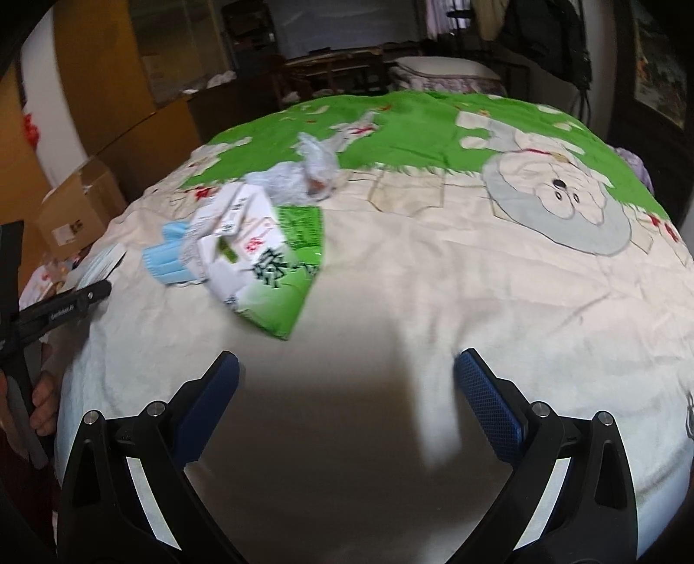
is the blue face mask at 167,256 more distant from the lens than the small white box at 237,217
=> Yes.
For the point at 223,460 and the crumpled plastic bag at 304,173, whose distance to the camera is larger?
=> The crumpled plastic bag at 304,173.
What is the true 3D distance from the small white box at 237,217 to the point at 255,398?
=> 8.9 centimetres.
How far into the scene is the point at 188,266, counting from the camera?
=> 10.7 centimetres.
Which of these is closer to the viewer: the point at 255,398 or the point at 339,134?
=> The point at 255,398.
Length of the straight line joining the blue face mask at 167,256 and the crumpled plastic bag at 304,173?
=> 11.5 centimetres.
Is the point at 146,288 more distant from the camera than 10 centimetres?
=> Yes.
